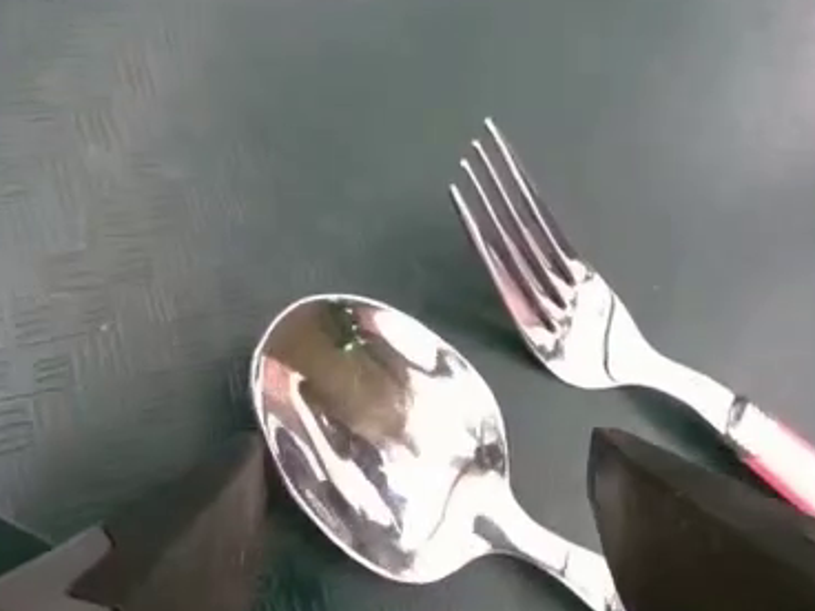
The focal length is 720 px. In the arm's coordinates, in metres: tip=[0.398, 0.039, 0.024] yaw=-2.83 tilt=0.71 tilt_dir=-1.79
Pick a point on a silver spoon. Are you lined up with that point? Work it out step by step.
Silver spoon: at (375, 430)
Going straight down, the gripper lands at: (385, 468)
Gap right in the image: about -0.002 m
Gap up in the image: about 0.007 m
Image right, in the arm's axes = (cos(yaw), sin(yaw)) = (cos(-2.83), sin(-2.83)) = (-0.952, -0.307)
Image up, in the arm's axes = (-sin(yaw), cos(yaw)) = (0.307, -0.952)
Move = gap right * image right + gap up * image up = -0.002 * (-0.952, -0.307) + 0.007 * (0.307, -0.952) = (0.004, -0.006) m
Target = tip + move = (0.398, 0.039) + (0.004, -0.006) = (0.402, 0.033) m
Distance to move = sqrt(0.004^2 + (-0.006)^2) = 0.007 m
Lined up (within 0.02 m)? 0.007 < 0.02, so yes
